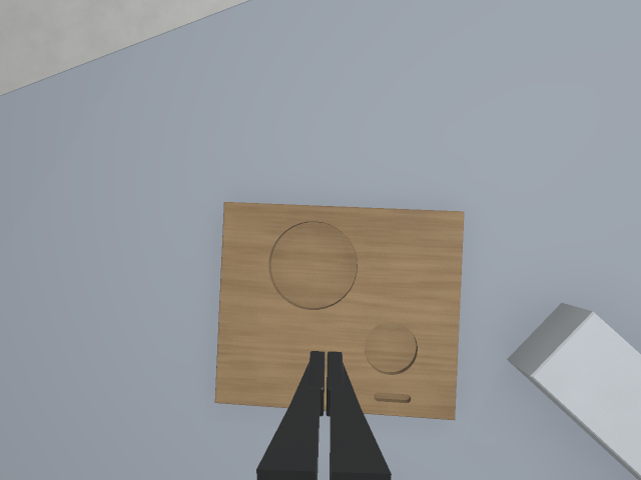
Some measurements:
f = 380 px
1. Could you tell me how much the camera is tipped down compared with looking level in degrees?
87°.
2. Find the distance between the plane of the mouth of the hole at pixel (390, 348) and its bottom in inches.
0.2 inches.
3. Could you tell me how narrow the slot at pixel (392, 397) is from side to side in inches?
0.2 inches.
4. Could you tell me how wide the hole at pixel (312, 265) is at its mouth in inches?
2.0 inches.
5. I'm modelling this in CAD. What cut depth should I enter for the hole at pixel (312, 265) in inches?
0.3 inches.
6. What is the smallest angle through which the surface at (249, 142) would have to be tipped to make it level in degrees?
0°.
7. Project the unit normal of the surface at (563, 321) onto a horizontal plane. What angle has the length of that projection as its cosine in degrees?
0°.
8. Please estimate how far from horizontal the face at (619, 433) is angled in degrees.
0°.
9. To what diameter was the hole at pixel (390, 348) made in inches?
1.2 inches.
